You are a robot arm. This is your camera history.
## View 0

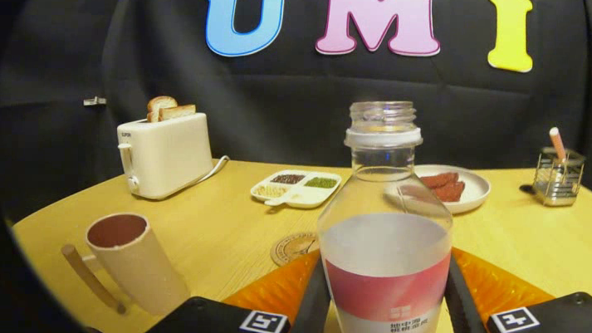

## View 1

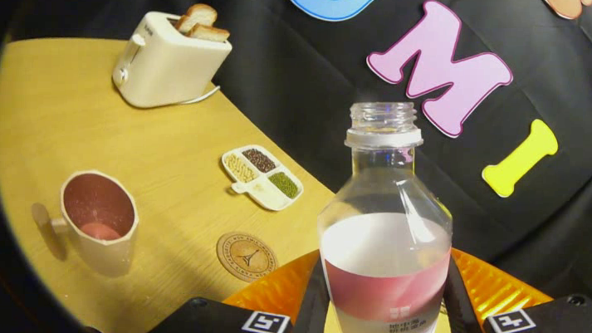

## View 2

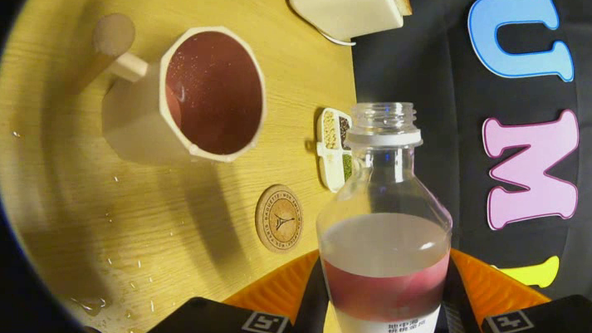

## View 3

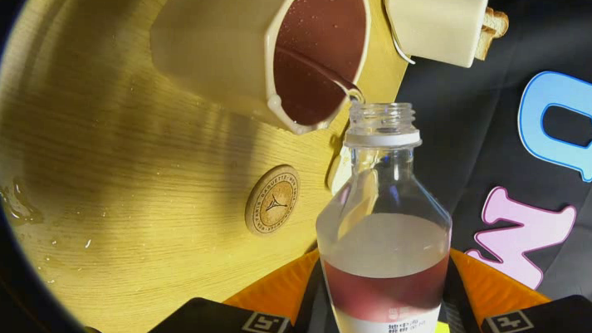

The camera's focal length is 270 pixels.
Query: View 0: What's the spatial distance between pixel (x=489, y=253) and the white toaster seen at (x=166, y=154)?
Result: 0.597 metres
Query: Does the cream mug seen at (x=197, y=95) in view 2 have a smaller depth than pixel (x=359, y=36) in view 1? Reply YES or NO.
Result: YES
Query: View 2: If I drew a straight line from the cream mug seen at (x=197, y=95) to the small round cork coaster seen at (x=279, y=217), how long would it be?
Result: 0.191 metres
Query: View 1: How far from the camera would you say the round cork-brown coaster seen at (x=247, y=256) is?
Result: 0.355 metres
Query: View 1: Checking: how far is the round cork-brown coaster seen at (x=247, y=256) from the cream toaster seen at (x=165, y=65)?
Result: 0.383 metres
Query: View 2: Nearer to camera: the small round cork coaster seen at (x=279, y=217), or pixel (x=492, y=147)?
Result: The small round cork coaster seen at (x=279, y=217)
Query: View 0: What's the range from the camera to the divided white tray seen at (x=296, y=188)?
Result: 0.470 metres
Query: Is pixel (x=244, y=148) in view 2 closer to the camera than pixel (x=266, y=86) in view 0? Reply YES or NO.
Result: YES
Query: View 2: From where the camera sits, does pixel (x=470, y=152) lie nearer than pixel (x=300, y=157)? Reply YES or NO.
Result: NO
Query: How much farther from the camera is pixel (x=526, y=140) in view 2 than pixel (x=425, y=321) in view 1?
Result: 0.411 metres
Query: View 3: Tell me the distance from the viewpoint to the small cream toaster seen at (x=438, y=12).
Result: 0.304 metres
